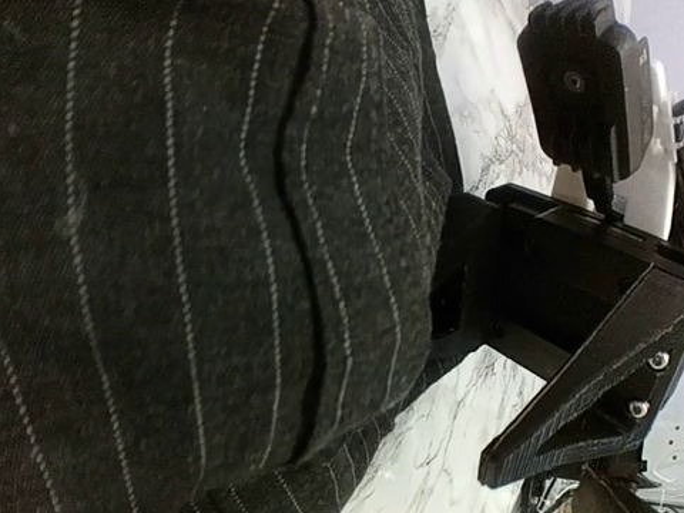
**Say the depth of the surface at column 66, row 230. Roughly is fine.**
6cm

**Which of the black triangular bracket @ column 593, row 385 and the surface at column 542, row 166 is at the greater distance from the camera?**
the surface at column 542, row 166

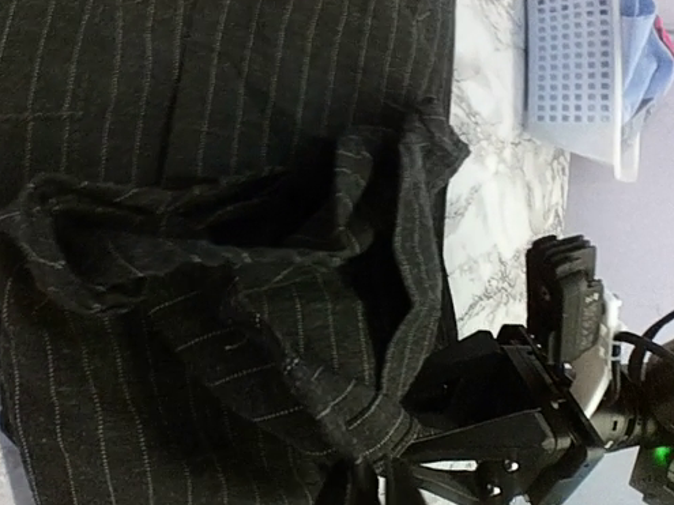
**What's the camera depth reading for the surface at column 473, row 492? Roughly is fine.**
20cm

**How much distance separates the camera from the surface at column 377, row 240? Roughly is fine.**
16cm

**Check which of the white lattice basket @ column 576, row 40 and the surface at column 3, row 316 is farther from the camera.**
the white lattice basket @ column 576, row 40

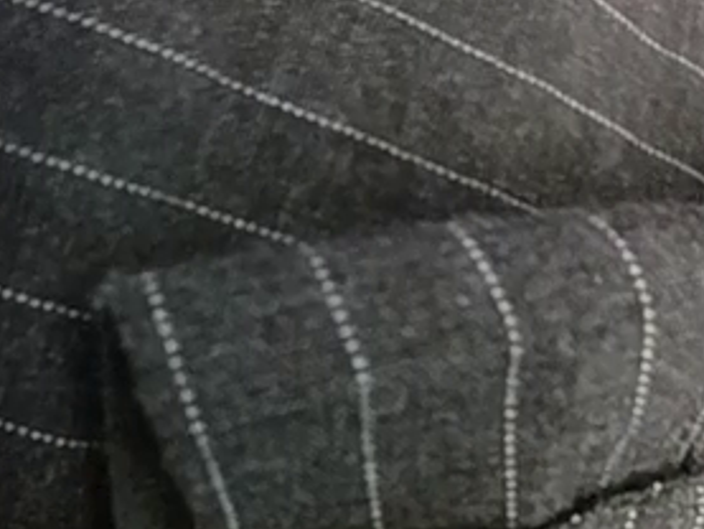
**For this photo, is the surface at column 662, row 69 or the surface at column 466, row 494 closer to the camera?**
the surface at column 466, row 494

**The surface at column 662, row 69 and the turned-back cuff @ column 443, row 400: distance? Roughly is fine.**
5cm

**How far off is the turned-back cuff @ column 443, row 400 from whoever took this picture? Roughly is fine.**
7cm

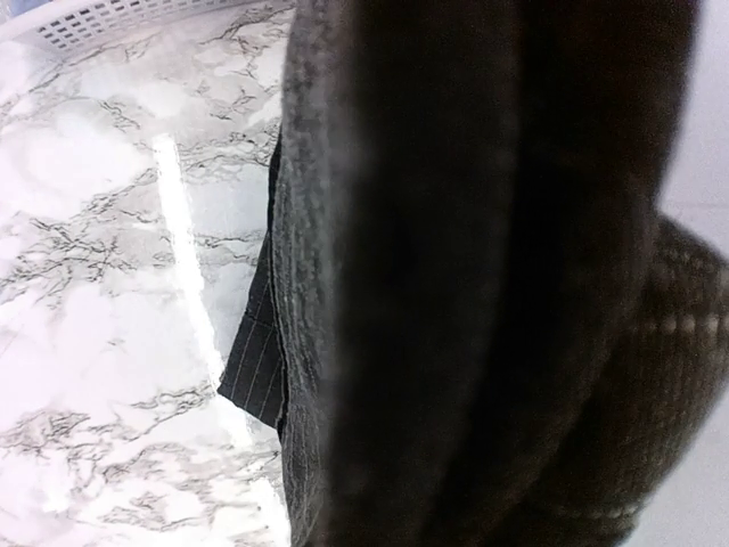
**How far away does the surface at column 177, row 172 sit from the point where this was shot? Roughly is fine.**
26cm

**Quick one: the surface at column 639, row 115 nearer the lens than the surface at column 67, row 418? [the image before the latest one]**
no

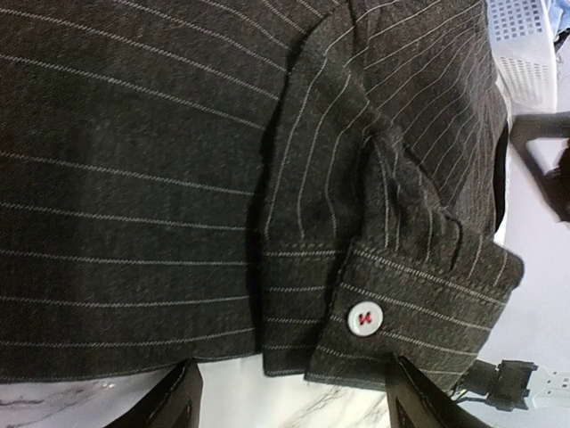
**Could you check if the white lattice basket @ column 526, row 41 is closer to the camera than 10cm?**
no

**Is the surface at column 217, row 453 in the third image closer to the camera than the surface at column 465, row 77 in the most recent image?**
yes

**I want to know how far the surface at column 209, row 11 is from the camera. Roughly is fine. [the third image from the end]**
8cm

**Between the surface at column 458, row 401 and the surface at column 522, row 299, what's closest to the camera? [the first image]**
the surface at column 522, row 299

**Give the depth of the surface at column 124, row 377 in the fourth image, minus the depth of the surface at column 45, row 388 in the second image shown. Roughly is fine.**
14cm

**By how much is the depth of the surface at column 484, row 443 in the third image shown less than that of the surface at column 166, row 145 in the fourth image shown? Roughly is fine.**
18cm

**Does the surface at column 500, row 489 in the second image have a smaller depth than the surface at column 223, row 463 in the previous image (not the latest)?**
yes

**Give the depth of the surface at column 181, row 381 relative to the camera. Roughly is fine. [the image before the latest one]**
26cm

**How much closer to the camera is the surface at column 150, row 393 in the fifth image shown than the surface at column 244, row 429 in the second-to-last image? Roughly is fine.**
21cm

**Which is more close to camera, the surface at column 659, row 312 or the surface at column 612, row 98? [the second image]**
the surface at column 612, row 98

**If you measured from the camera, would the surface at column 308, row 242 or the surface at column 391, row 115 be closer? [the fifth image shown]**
the surface at column 308, row 242

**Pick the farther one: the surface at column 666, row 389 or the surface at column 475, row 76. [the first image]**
the surface at column 475, row 76

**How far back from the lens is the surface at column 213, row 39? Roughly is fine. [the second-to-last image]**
26cm

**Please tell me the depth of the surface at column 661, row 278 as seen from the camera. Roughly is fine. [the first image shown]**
12cm

